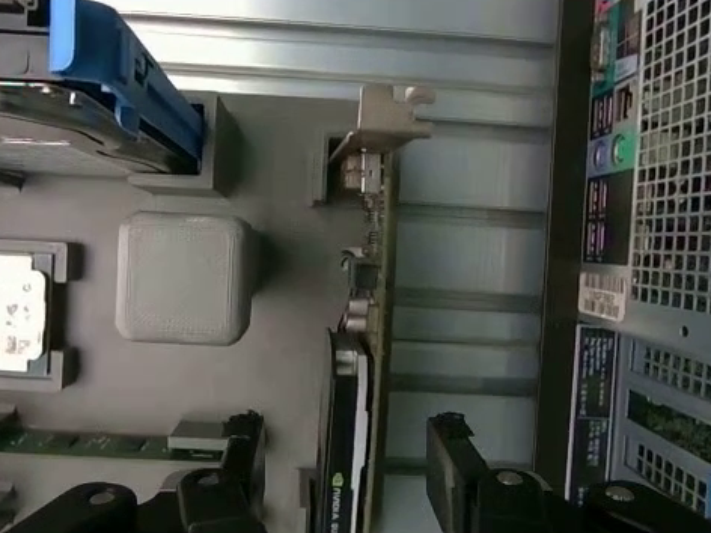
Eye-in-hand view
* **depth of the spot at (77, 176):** 25.8 centimetres
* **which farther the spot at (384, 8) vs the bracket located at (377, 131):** the spot at (384, 8)
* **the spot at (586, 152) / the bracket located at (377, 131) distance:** 14.9 centimetres
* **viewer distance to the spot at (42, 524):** 8.6 centimetres
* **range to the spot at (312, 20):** 26.9 centimetres
